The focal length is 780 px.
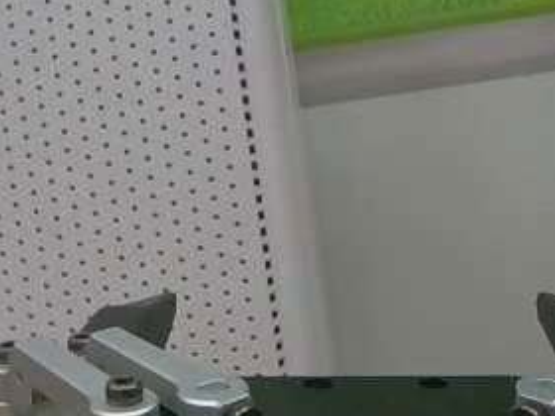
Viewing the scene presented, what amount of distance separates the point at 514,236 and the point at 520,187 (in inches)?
2.90

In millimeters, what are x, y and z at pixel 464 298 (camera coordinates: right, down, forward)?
(279, 133, 1166)

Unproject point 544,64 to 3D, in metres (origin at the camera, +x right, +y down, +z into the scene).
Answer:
(0.390, -0.210, 1.111)

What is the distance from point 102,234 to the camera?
2.195ft

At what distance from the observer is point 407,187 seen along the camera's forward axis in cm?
115.6

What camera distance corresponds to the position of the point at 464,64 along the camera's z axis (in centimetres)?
112.4

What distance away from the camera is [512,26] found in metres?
1.11

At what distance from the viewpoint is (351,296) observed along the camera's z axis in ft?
3.89

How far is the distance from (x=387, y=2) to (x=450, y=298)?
0.45 metres

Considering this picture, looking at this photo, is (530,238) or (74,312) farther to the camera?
(530,238)

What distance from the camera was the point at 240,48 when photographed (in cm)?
64.4

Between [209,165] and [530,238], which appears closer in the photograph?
[209,165]

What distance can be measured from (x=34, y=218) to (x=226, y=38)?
222 millimetres

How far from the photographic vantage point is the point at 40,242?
0.68 m

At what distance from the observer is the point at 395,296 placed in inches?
46.37

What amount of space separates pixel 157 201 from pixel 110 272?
73 mm

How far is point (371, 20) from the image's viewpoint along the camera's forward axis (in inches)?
44.56

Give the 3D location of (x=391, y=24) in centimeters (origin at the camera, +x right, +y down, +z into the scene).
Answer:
(16.8, -27.1, 113.0)

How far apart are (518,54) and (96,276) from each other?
0.73 m

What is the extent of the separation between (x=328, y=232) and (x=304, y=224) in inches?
18.07
